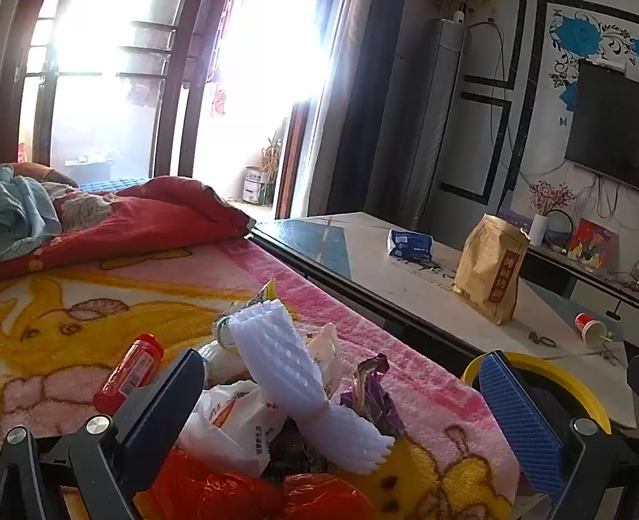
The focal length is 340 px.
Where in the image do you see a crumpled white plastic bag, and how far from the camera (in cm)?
(236, 422), 19.3 cm

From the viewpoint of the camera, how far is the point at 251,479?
0.155 m

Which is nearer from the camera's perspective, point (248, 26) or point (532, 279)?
point (532, 279)

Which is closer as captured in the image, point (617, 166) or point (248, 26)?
point (617, 166)

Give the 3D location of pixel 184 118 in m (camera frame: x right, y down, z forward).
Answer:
(-0.704, -0.723, 1.546)

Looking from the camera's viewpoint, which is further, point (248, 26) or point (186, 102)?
point (248, 26)

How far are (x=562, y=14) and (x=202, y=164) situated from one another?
307.7cm

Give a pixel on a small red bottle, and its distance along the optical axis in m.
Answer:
(129, 372), 0.245 m

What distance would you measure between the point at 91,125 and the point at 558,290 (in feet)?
8.617

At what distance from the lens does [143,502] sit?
0.162m

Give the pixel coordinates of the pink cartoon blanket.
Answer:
(43,317)

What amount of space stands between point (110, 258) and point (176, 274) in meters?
0.125

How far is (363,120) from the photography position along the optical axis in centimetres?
199.4

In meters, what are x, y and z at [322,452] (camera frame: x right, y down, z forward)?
(0.000, 0.137, 0.214)

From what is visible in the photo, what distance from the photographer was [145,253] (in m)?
0.516

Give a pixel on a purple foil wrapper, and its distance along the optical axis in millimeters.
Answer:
[374, 394], 277 millimeters

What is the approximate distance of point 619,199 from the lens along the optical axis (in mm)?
1532

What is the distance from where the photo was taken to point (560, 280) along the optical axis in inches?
63.34

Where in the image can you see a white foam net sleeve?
(285, 367)

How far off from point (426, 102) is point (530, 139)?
79.3cm

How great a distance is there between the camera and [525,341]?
720 millimetres

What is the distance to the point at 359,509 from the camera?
0.146 meters
